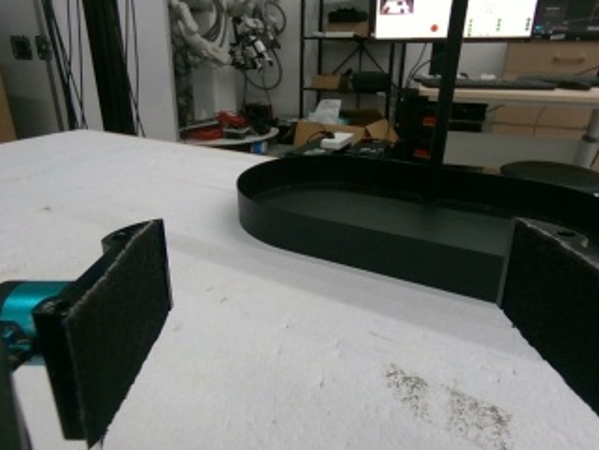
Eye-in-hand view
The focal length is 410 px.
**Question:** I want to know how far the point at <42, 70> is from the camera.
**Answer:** Estimated at 1.860 m.

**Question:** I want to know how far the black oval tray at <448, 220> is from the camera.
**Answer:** Estimated at 0.341 m.

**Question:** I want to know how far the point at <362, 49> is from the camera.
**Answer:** Estimated at 3.196 m.

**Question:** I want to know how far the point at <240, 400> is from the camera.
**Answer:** Estimated at 0.166 m.

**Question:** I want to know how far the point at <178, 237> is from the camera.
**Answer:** Estimated at 0.302 m.

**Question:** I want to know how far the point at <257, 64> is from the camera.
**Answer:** Estimated at 2.989 m.

